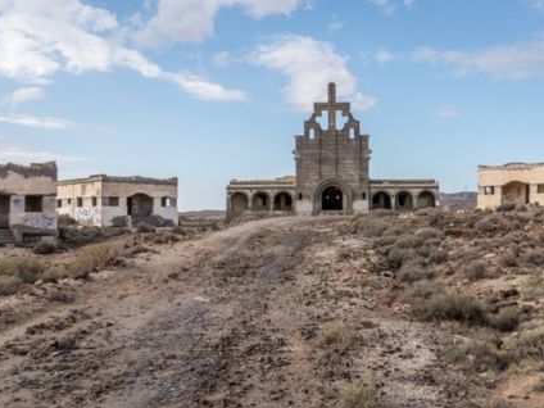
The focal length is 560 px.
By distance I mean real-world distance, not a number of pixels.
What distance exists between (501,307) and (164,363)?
7139 mm

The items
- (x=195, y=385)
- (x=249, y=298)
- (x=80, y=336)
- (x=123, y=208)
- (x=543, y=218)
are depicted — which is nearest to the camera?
(x=195, y=385)

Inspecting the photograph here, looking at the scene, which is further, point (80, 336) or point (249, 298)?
point (249, 298)

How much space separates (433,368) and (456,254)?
10.0 m

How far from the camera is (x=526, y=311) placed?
11.3 metres

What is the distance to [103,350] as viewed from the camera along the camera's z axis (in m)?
9.78

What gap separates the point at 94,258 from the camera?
59.0ft

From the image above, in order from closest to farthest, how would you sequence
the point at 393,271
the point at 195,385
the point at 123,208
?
the point at 195,385, the point at 393,271, the point at 123,208

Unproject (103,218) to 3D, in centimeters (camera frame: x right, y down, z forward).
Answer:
(-1282, 115, 4378)

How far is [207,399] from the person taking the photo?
24.6 feet

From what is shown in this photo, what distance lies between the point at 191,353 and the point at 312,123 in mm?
39966

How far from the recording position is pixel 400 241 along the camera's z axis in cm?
2069

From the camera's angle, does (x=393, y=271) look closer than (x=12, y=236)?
Yes

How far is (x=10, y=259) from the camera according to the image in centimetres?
1787

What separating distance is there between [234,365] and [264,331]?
7.22 ft

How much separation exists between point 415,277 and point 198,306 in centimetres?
643

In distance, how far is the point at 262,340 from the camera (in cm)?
1047

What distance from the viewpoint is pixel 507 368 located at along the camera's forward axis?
29.3 feet

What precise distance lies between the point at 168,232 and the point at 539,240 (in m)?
18.5

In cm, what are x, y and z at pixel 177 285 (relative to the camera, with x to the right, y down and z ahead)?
(-258, 226, 1573)

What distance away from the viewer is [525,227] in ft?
77.9

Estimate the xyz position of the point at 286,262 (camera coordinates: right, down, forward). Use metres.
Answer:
(0.55, 2.08, 19.92)

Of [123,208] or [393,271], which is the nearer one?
[393,271]
